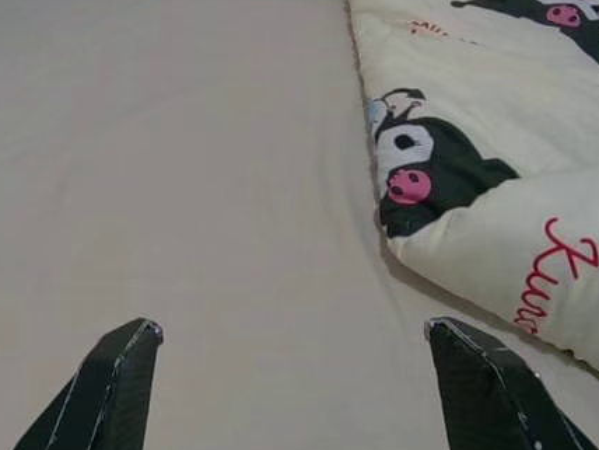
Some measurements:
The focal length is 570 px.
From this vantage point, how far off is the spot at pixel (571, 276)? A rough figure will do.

Roughly 44 cm from the viewpoint.

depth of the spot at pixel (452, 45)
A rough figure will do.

Approximately 73 cm.

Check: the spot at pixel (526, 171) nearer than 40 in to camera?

yep

